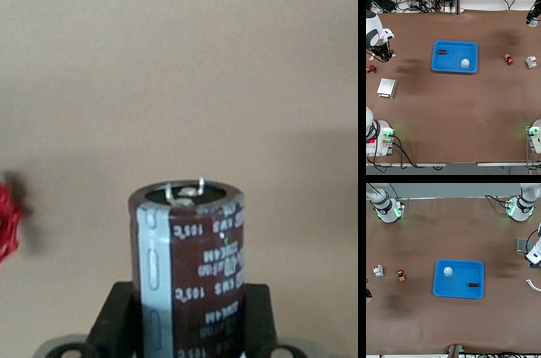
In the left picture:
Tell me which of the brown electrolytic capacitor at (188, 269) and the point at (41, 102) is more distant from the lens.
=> the point at (41, 102)
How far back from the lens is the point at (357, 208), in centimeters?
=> about 26 cm
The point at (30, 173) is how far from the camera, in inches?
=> about 12 in
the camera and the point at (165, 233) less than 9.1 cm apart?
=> no
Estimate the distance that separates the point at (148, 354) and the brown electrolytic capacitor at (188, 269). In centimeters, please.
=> about 3 cm
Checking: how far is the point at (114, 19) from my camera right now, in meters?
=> about 0.26 m
